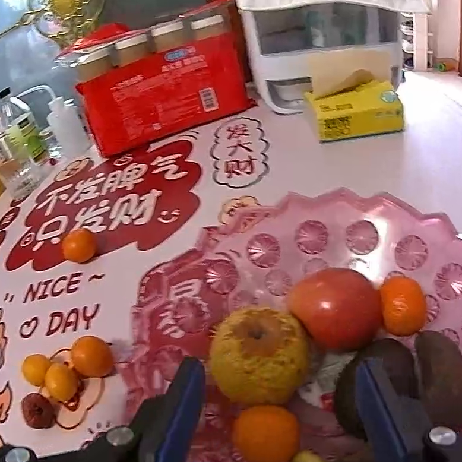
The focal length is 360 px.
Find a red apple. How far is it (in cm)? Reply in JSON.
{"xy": [336, 303], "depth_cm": 24.2}
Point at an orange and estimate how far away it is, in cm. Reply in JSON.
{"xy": [263, 432], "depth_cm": 19.8}
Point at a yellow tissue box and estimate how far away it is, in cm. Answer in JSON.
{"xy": [369, 110], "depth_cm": 46.8}
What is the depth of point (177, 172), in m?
0.510
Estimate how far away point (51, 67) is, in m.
0.602
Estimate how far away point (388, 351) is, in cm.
22.8
